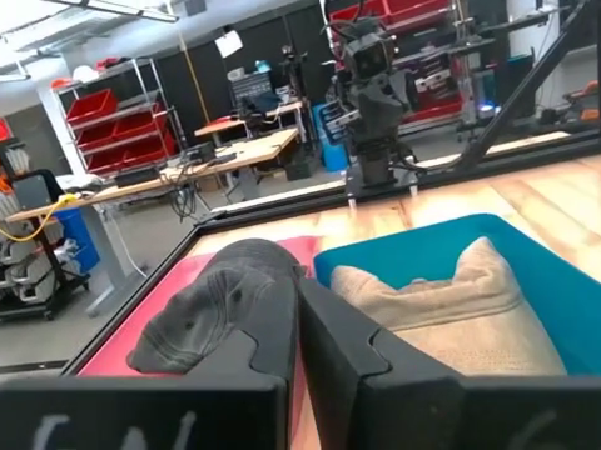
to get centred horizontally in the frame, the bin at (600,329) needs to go left.
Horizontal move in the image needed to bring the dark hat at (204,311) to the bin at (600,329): right.
